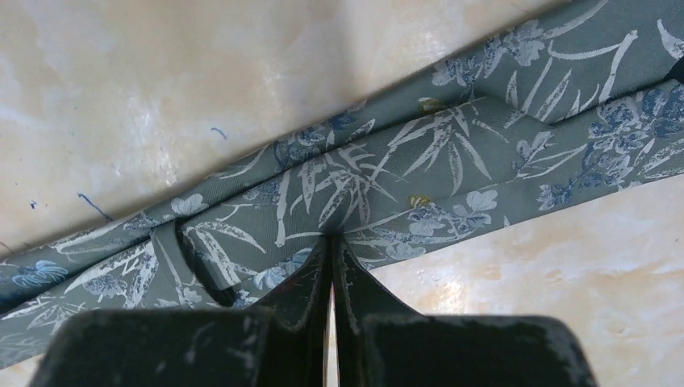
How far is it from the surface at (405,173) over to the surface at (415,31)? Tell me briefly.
Estimated: 0.048 metres.

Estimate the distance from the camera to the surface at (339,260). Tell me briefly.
Maybe 0.112 metres.

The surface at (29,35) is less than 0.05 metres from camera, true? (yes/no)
no

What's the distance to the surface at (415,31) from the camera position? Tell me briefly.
Depth: 0.114 metres.

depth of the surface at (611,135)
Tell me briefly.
Depth: 0.120 metres.

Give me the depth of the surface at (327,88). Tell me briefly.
Somewhere near 0.122 metres.

